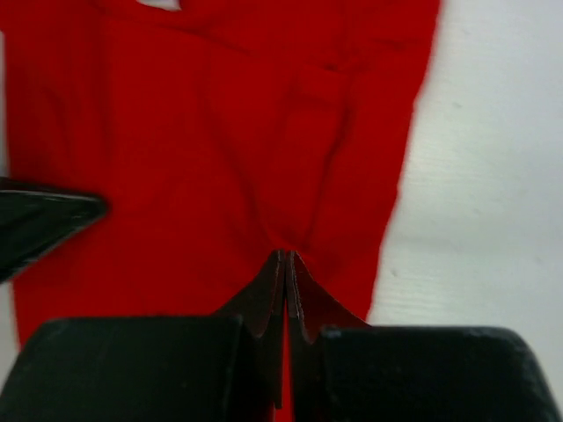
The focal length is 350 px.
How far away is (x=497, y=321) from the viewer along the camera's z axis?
22.5 centimetres

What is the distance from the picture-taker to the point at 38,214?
0.202 meters

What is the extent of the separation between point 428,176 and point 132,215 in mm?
193

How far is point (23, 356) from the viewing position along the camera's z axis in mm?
32

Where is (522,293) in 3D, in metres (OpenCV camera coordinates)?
(0.151, 0.050, 0.221)

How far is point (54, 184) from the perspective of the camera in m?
0.232

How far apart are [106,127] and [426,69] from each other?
0.662 ft

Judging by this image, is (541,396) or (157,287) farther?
(157,287)

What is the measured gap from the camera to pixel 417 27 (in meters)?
0.194

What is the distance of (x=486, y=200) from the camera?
0.214 m

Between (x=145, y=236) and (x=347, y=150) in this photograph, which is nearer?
(x=347, y=150)

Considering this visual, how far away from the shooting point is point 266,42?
8.02 inches

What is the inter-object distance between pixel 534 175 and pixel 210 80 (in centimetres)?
20.6

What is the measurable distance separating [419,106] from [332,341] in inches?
8.21

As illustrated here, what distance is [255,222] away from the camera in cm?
21.8

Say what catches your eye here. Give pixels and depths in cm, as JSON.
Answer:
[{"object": "red fabric", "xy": [221, 132], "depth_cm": 21.3}]

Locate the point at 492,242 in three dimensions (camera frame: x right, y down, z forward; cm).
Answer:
(12.9, 1.6, 21.8)
